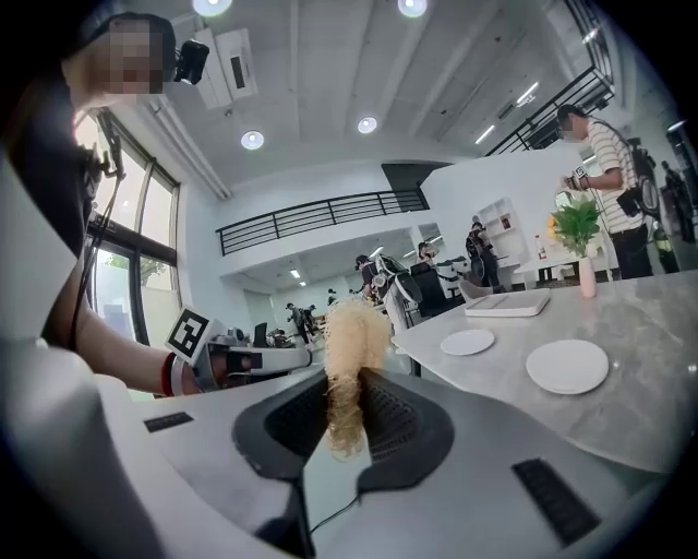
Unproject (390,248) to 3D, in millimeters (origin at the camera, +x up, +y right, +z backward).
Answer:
(1053, 1259, -4822)

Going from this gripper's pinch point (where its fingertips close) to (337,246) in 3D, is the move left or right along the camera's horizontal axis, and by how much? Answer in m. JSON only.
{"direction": "left", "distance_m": 0.275}

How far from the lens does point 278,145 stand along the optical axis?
327.4 cm

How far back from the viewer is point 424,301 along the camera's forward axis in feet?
7.536

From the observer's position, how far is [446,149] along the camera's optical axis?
4.328 meters

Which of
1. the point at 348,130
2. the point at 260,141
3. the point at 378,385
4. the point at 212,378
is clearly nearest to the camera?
the point at 378,385

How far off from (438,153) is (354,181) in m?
3.507

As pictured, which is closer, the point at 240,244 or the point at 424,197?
the point at 240,244

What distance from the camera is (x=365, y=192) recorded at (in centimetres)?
405.9

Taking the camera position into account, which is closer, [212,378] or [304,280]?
[212,378]

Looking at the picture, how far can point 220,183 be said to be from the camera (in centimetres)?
304.2

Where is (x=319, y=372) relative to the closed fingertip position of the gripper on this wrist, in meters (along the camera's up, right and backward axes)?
(-0.003, -0.012, 0.012)

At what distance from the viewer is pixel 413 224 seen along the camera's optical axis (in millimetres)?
4129

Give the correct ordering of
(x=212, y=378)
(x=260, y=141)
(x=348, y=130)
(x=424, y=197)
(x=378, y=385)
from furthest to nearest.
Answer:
(x=424, y=197) → (x=348, y=130) → (x=260, y=141) → (x=212, y=378) → (x=378, y=385)

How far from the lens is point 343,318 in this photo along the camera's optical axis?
104 millimetres

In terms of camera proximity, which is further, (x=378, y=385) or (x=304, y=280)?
(x=304, y=280)

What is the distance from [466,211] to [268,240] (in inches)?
182.46

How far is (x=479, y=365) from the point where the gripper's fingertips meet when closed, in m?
0.373

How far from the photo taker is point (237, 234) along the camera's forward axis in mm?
3414

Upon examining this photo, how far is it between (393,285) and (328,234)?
2300mm

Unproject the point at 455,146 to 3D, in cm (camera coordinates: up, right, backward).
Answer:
(459.1, 356.8, -402.1)

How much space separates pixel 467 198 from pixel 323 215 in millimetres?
3420

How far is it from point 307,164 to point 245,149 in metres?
1.600

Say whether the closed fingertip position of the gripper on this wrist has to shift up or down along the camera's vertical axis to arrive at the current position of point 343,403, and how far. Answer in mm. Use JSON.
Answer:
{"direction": "down", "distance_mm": 22}

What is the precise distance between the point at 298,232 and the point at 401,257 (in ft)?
10.519

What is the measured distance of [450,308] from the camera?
200.3 centimetres

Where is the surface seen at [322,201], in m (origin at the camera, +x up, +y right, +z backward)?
(2.025, -0.665, -3.801)
